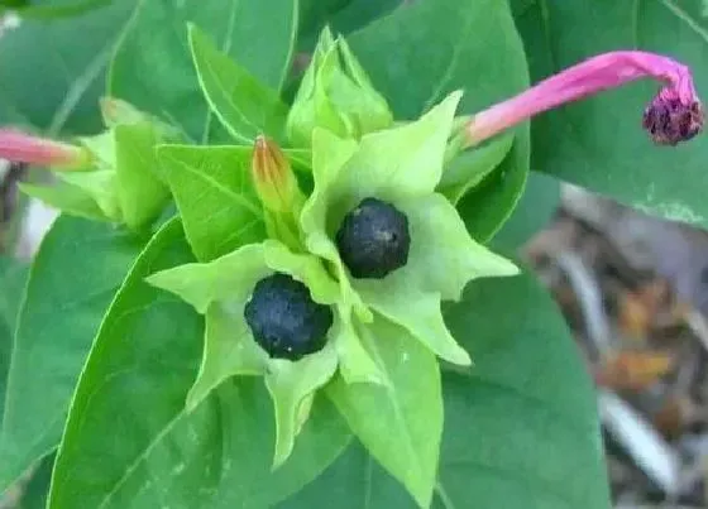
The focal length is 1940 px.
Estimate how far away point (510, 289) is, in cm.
21.4
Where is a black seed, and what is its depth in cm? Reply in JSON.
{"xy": [287, 317], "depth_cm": 17.7}
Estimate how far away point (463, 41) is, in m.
0.200
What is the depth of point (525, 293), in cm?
21.4
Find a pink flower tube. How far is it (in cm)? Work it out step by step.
Position in the image: (602, 76)
Opposite edges: (470, 119), (693, 89)
Size in pixels = √((693 - 470)² + (119 - 89)²) = 225 px
Real size ≈ 2.0 cm
Depth = focal length · real size / size in pixels = 1940 · 2.0 / 225 = 17.2 cm
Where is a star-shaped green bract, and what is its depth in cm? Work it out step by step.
Position in the image: (427, 219)
Opposite edges: (372, 133), (438, 355)
Size in pixels = √((438 - 372)² + (355 - 133)²) = 232 px
Real size ≈ 2.1 cm
Depth = focal length · real size / size in pixels = 1940 · 2.1 / 232 = 17.6 cm
